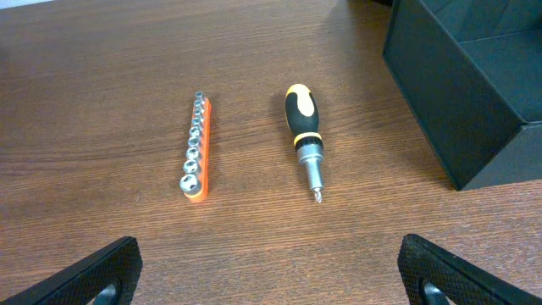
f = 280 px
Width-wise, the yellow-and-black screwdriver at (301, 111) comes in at 0.023 m.
